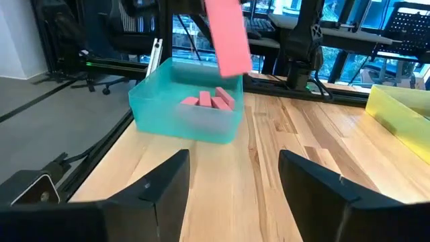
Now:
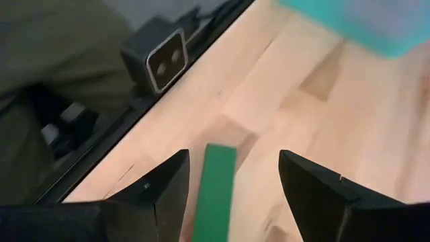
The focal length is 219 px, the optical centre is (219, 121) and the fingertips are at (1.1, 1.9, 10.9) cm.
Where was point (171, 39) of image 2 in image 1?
[39, 181]
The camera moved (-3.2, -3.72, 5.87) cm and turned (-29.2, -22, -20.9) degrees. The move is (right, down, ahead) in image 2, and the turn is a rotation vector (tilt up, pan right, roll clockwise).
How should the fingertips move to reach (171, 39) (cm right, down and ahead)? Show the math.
In image 1: (39, 181)
Lens distortion: small, but the parallax is too slight for a reliable depth
Depth ≈ 16.7 cm
Right of the camera = (x - centre x) * depth / focal length = (171 - 219) * 16.7 / 219 = -3.7 cm
Down from the camera = (y - centre y) * depth / focal length = (39 - 121) * 16.7 / 219 = -6.3 cm
Offset = (right, down, depth) - fingertips = (-3.7, -6.3, 16.7) - (1.1, 1.9, 10.9) = (-4.8, -8.2, 5.8) cm
Between the fingers? no
